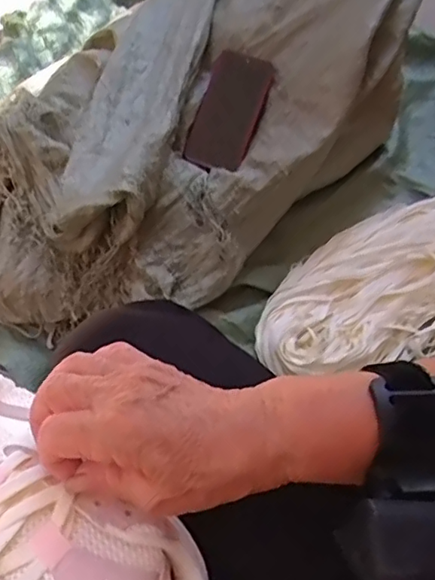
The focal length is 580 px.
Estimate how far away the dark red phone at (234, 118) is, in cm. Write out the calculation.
Opposite edges: (249, 56), (208, 171)
Physical size parallel to the image plane ≈ 17.4 cm
Size in pixels = √((249 − 208)² + (171 − 56)²) = 122 px
Depth = focal length × physical size / size in pixels = 580 × 17.4 / 122 = 82.7 cm
